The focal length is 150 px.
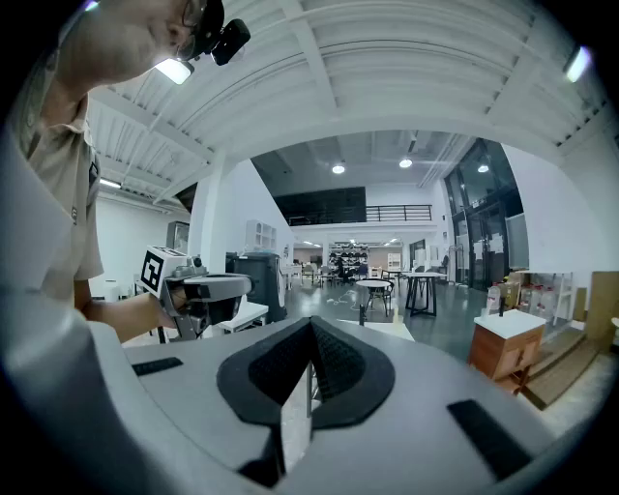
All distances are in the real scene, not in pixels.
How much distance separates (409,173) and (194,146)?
8.60 metres

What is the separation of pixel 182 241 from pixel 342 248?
6.57 metres

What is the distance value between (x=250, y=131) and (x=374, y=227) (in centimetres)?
637.0

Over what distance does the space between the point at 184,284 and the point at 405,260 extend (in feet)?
36.03

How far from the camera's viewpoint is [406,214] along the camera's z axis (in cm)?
643.4

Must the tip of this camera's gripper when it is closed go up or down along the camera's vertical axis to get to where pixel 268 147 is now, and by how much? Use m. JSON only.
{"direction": "up", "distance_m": 1.318}

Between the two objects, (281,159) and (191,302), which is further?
(281,159)

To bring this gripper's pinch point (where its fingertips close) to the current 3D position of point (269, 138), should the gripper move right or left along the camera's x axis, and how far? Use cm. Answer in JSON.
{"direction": "left", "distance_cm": 50.6}

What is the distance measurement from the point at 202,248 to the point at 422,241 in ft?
32.99

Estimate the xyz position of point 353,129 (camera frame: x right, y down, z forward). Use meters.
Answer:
(0.444, -1.267, 1.295)

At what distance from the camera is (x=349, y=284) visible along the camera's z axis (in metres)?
5.85

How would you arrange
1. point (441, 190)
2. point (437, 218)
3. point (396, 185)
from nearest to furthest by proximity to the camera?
1. point (441, 190)
2. point (437, 218)
3. point (396, 185)

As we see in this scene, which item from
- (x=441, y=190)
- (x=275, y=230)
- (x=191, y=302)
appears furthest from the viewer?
(x=441, y=190)

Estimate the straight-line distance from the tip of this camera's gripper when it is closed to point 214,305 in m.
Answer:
0.20

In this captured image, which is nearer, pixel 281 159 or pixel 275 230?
pixel 275 230

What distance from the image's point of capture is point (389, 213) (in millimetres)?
6738

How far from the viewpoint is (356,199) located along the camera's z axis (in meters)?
7.76

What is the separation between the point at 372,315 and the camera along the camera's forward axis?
2431 millimetres

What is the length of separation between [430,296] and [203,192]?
5966mm

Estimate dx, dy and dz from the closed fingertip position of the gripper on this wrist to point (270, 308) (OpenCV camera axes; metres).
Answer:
(-0.573, 0.815, 1.775)

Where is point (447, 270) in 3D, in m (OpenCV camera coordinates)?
(5.538, 0.989, 4.679)

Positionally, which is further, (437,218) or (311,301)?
(437,218)

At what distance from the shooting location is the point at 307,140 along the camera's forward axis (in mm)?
1506

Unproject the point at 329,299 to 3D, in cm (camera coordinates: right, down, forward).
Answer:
(44.8, 140.3, 370.4)

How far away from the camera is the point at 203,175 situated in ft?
6.63

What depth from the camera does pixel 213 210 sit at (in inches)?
61.96

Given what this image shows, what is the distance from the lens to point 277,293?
205.9cm
